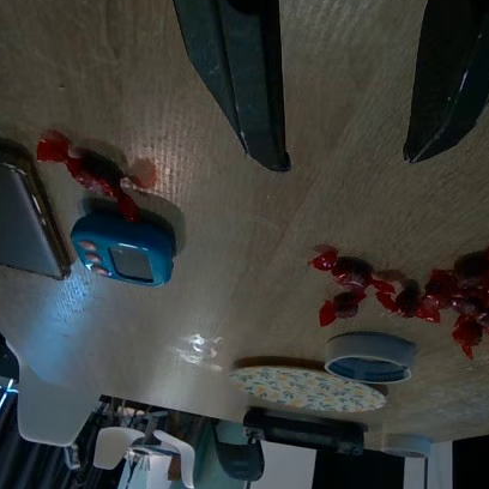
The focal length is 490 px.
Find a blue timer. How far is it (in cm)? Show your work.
Position in the image: (122, 251)
Edge pixels: (71, 235), (171, 260)
Span in pixels = sqrt((171 - 71)**2 + (260 - 235)**2) = 103 px
Actual span ~ 5.9 cm
Depth = focal length * actual span / span in pixels = 490 * 5.9 / 103 = 28.1 cm
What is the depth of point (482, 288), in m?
0.284
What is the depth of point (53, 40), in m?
0.181
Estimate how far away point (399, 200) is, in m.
0.235
